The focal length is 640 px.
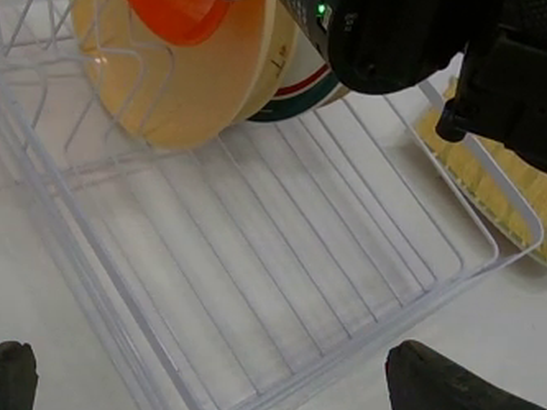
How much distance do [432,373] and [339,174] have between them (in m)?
0.458

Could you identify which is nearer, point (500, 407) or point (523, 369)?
point (500, 407)

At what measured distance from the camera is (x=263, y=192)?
0.521m

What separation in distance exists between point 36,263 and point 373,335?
24.8cm

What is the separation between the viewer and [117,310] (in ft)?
1.298

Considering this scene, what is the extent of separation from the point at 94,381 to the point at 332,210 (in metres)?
0.254

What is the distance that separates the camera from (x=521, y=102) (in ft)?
0.619

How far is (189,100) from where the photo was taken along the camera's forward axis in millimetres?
425

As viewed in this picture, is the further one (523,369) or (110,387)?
(523,369)

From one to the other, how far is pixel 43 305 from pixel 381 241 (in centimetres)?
28.8

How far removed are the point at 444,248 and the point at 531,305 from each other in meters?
0.100

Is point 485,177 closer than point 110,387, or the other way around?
point 110,387

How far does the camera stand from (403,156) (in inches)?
24.70

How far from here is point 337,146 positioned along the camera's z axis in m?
0.592

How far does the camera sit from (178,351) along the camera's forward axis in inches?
16.11

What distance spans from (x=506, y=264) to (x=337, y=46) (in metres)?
0.461

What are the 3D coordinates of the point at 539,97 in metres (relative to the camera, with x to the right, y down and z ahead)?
(0.073, -0.029, 0.186)

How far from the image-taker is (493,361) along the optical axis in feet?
1.747

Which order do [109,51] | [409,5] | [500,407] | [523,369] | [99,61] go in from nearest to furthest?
[500,407], [409,5], [109,51], [99,61], [523,369]

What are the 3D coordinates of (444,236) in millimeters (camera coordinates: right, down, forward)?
(153, 30, 589)

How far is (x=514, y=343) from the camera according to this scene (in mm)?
557

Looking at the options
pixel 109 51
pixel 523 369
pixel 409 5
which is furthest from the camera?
pixel 523 369

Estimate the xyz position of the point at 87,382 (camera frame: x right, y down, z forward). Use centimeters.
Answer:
(-11.1, 10.6, 37.0)
